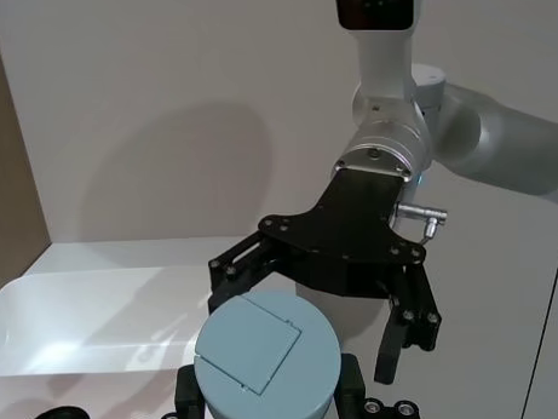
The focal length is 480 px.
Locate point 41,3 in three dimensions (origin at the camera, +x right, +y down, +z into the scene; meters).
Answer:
(-0.393, -0.342, 0.770)

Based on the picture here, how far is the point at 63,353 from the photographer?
2.012 ft

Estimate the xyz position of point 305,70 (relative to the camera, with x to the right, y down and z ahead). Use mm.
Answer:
(45, -237, 829)

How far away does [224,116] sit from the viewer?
85.2 centimetres

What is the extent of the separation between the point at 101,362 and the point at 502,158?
0.52 meters

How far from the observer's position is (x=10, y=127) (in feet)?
2.68

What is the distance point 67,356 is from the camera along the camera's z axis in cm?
61.0

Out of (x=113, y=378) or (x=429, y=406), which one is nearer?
(x=113, y=378)

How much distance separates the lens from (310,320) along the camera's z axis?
0.17 m

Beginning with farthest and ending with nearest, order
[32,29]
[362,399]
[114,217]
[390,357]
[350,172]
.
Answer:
[114,217], [32,29], [350,172], [390,357], [362,399]

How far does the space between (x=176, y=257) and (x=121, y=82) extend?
1.064 feet

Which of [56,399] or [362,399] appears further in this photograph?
[56,399]

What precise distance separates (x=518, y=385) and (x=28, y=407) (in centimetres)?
105.6

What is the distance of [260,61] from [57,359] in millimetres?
562

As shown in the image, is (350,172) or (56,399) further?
(56,399)

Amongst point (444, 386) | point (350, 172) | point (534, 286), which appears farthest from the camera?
point (444, 386)

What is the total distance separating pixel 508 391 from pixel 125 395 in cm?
98.5

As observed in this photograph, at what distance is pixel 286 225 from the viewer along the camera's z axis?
26.1 cm

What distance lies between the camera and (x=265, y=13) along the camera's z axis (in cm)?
79.3

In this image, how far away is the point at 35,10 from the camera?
0.77 m

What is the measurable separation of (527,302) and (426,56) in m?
0.56

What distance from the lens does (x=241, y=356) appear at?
0.537ft

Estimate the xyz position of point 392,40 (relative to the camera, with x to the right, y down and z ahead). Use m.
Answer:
(0.065, -0.097, 0.281)
